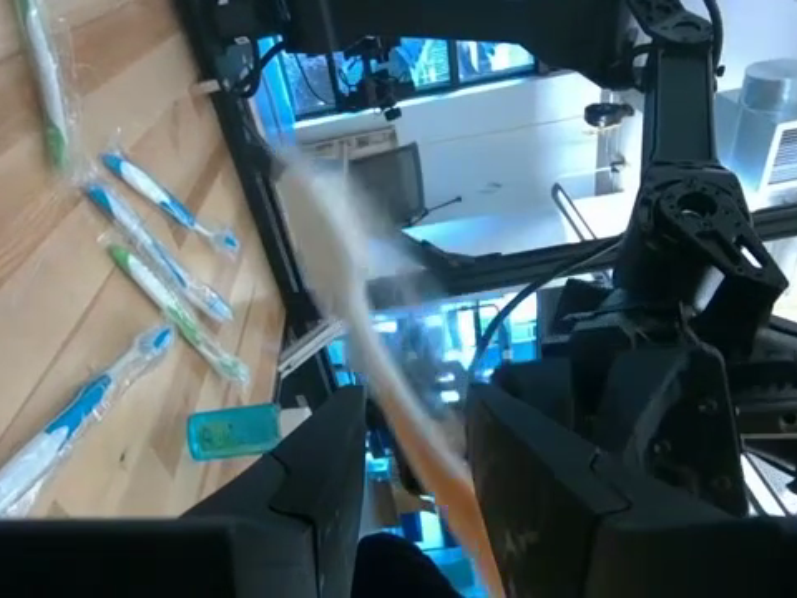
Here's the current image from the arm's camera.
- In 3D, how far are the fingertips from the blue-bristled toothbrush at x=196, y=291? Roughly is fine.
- Around 36 cm
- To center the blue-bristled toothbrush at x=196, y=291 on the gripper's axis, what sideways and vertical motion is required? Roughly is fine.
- Left: 15 cm; down: 8 cm
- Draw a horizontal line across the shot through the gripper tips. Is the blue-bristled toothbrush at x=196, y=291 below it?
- No
